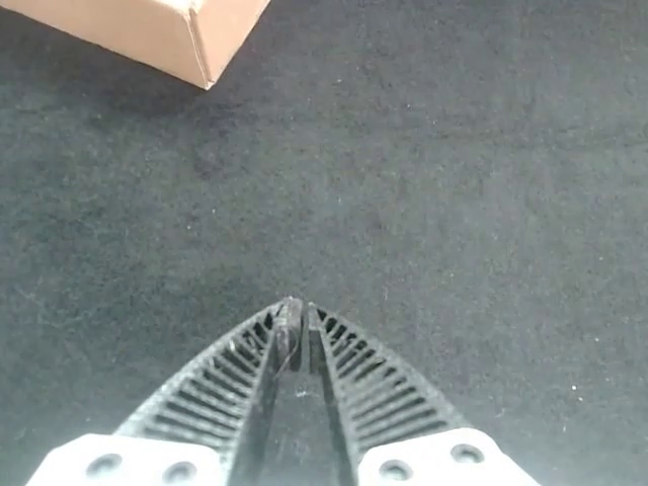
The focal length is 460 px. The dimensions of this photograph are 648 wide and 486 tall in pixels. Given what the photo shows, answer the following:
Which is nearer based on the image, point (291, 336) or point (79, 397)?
point (291, 336)

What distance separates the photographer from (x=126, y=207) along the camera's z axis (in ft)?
0.561

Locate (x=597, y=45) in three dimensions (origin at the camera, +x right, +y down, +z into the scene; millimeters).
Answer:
(131, -89, 216)

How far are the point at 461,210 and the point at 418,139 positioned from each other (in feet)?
0.114

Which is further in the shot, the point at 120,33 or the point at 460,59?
the point at 460,59

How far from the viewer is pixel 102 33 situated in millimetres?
180

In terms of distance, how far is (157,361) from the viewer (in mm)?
153

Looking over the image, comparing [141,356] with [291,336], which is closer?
[291,336]

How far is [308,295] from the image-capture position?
16.4 centimetres

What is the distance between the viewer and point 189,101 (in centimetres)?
18.8

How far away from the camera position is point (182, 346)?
6.10 inches

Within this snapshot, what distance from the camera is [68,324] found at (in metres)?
0.155

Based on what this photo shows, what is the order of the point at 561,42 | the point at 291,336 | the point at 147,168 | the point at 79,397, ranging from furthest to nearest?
the point at 561,42 → the point at 147,168 → the point at 79,397 → the point at 291,336

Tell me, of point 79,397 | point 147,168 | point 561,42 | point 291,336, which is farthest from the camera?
point 561,42

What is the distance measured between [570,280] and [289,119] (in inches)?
4.93

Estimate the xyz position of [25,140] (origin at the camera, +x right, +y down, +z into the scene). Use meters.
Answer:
(-0.113, -0.037, 0.178)

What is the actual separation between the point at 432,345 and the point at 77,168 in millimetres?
146

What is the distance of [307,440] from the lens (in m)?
0.147

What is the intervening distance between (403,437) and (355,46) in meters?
0.172

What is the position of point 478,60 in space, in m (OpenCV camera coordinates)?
(0.071, -0.079, 0.207)

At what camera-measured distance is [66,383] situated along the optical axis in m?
0.149

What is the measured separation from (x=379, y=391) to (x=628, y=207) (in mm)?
151

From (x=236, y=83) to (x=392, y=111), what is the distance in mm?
67
